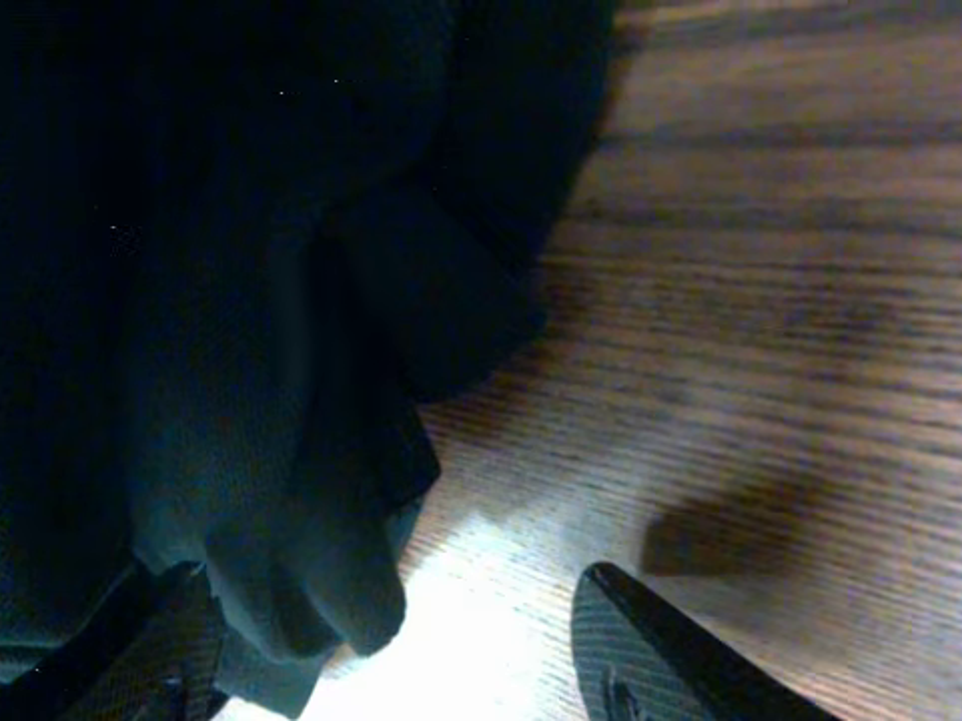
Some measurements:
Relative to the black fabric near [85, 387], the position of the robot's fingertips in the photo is lower.
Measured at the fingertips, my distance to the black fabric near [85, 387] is 0.053 metres.
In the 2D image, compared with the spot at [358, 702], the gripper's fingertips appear higher.
